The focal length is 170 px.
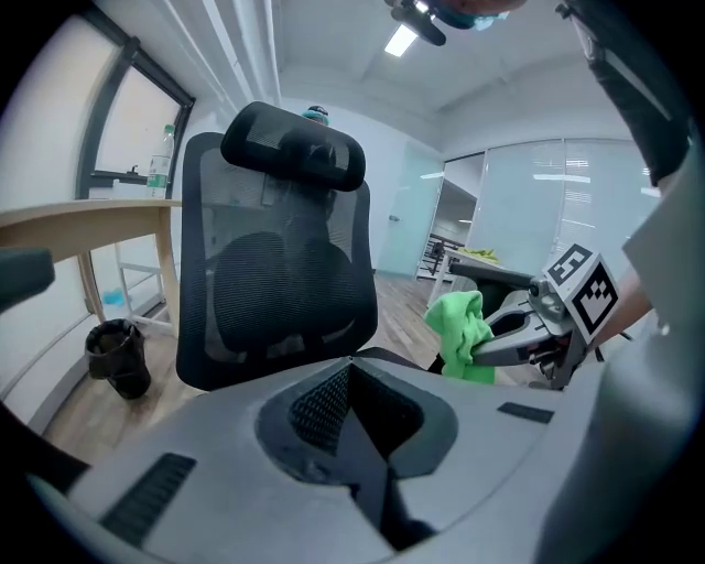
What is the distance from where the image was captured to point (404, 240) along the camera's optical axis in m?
2.736

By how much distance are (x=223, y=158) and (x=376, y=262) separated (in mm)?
2572

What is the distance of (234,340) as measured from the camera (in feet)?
0.866

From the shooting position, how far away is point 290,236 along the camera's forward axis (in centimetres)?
34.4

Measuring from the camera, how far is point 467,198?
3.007 meters

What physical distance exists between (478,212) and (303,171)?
246.4cm

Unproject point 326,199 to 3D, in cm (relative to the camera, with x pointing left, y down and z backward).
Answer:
(7.0, -20.9, -41.2)

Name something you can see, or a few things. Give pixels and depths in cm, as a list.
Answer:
- cloth (464, 329): 16.2 cm

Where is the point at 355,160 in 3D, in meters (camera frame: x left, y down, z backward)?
(-0.005, -0.320, -0.393)

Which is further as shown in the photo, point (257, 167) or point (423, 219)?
point (423, 219)

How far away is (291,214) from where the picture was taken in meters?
0.351

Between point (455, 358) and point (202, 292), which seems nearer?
point (455, 358)

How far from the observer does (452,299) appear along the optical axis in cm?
18.6

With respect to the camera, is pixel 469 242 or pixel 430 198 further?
pixel 430 198

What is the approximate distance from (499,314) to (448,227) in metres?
3.661

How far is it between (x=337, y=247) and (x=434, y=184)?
9.865ft

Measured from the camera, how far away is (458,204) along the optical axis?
3.020 metres

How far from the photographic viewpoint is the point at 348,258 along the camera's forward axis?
433 millimetres
